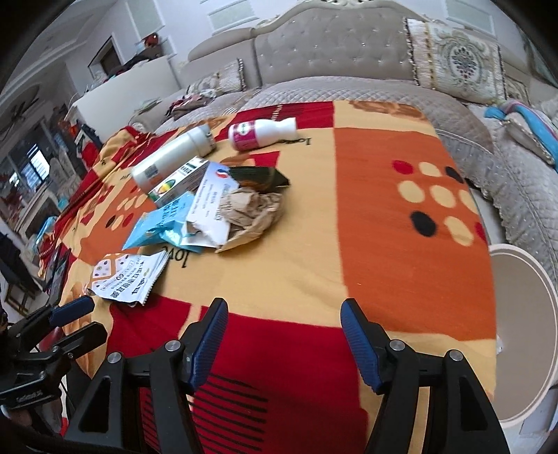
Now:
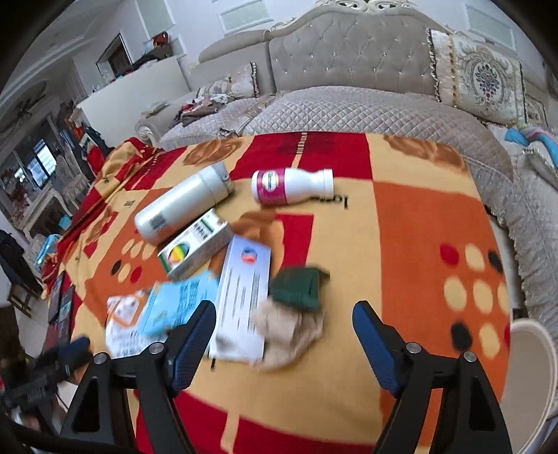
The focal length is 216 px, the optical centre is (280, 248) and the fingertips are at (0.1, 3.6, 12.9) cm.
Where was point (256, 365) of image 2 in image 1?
[221, 248]
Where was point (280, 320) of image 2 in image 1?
[239, 195]
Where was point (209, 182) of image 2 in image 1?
[194, 137]
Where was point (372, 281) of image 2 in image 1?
[329, 184]
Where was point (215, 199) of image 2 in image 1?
[200, 151]
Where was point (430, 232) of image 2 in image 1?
[384, 154]
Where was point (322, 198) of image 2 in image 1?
[288, 140]
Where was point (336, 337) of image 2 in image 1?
[294, 222]
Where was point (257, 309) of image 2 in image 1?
[223, 200]
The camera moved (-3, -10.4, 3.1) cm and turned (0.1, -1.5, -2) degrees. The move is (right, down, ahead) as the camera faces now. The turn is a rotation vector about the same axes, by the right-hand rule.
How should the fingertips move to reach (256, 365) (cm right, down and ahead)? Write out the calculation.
Same point in image 1: (221, 248)
Lens distortion: too large to triangulate
Estimated depth ≈ 17.0 cm
Right of the camera ≈ -2.2 cm
Down from the camera ≈ 10.4 cm
Offset = (right, down, depth) - fingertips = (-2.2, 10.4, 17.0) - (0.1, 3.6, 12.9) = (-2.3, 6.8, 4.1) cm
Would closing now pinch that exact spot? no
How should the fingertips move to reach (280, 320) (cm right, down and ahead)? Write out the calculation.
Same point in image 1: (239, 195)
Lens distortion: small
Corrected for the turn = (239, 195) rotated by (-0.1, 1.5, 2) degrees = (247, 194)
Disparity in y = 194 - 320 = -126 px
Pixels from centre = 194 - 248 = -54 px
Depth = (focal length * move down - pixels from centre * move ahead) / disparity = (216 * (-10.4) - (-54) * 3.1) / (-126) = (-2246.4 - (-167.4)) / (-126) = -2079 / (-126) = 16.5 cm
Right of the camera ≈ 0.0 cm
Down from the camera ≈ 5.8 cm
Offset = (right, down, depth) - fingertips = (0.0, 5.8, 16.5) - (0.1, 3.6, 12.9) = (-0.1, 2.2, 3.6) cm
Would closing now pinch that exact spot? no
